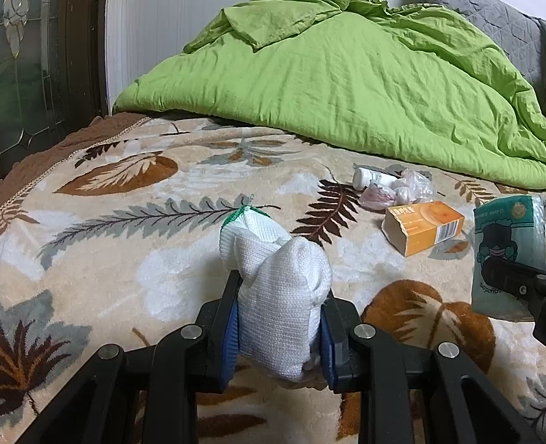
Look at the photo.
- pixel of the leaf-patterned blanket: column 97, row 248
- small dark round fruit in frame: N
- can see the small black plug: N
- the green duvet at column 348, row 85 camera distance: 485 millimetres
